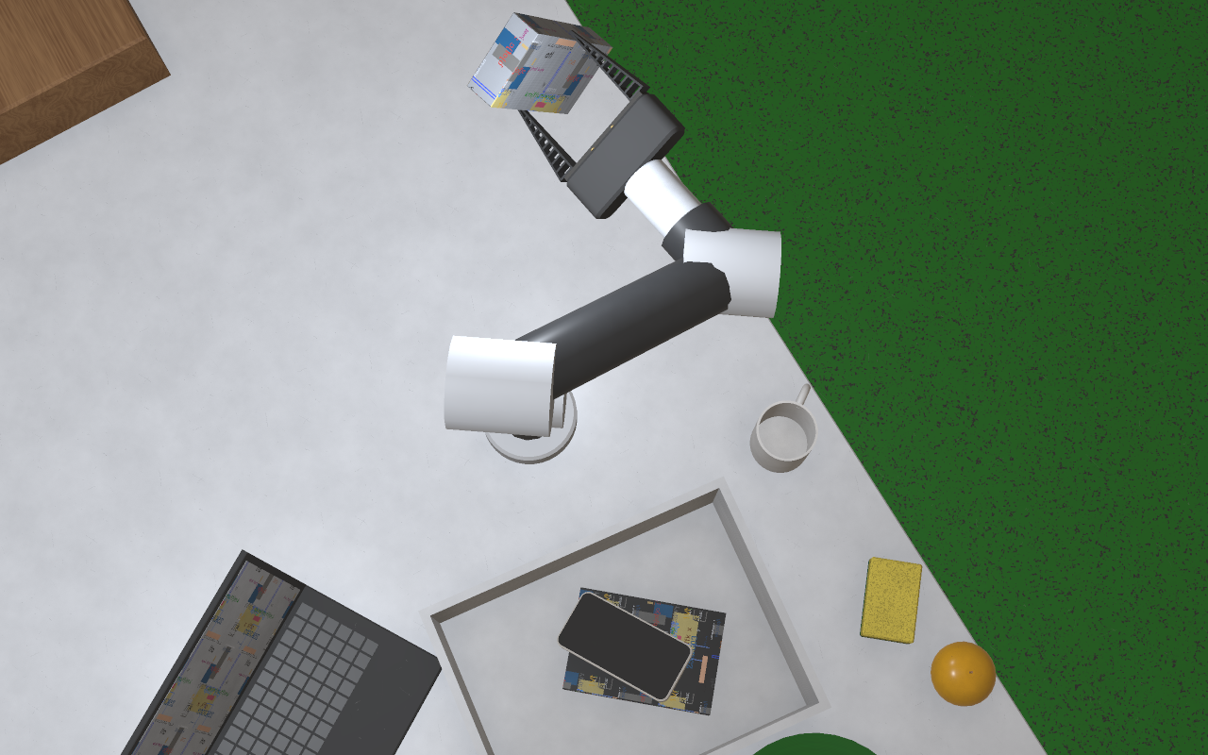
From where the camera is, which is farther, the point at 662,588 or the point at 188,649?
the point at 662,588

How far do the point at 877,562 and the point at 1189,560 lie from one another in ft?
3.83

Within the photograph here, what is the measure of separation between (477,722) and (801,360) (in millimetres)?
1284

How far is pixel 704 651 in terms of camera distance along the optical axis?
6.280 ft

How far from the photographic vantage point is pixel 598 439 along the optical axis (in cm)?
200.9

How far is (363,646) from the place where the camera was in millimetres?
1933

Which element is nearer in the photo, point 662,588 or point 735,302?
point 735,302

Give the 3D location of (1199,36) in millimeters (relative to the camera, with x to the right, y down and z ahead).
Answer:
(1191, -682, 3094)

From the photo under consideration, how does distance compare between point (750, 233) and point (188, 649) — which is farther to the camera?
point (188, 649)

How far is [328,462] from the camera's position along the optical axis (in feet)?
6.56

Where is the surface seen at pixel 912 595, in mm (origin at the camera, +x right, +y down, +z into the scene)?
(386, 272, 1939)

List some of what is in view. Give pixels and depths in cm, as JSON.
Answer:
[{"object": "phone", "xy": [625, 646], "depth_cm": 188.5}, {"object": "mug", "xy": [784, 434], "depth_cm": 200.7}]

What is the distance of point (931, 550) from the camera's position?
2853mm

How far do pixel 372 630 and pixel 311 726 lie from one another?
5.36 inches

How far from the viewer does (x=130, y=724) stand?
1.92 m

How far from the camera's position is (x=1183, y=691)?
2.79 metres

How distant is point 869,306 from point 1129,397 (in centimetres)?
51.5

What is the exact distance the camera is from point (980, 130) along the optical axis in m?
3.05
